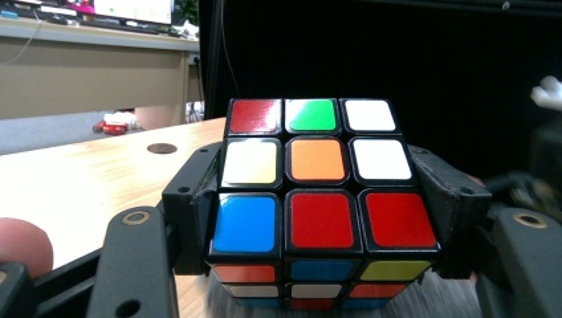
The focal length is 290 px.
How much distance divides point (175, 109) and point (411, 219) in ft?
6.485

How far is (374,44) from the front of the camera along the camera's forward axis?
3.653ft

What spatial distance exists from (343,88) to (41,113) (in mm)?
1385

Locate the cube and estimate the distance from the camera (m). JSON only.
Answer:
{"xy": [318, 199], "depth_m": 0.084}

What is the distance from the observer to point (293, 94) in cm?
137.4

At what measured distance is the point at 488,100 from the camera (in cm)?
95.1

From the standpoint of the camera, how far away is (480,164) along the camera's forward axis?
100.8 cm

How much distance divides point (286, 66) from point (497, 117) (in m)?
0.858

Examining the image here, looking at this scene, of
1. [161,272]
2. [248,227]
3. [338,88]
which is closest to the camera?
[161,272]

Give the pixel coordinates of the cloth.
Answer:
[410,294]

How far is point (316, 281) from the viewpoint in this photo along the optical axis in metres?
0.089

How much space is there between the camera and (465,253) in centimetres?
7.4

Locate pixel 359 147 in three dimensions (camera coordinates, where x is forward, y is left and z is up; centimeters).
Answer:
(9.5, -2.7, 0.4)

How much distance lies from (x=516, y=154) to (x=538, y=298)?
3.834ft

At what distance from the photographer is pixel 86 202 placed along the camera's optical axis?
1.078 ft

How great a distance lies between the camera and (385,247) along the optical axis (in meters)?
0.075

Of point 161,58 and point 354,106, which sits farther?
point 161,58

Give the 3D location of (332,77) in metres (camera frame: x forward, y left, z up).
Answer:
(1.246, -0.229, 0.351)

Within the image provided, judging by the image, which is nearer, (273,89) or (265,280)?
(265,280)
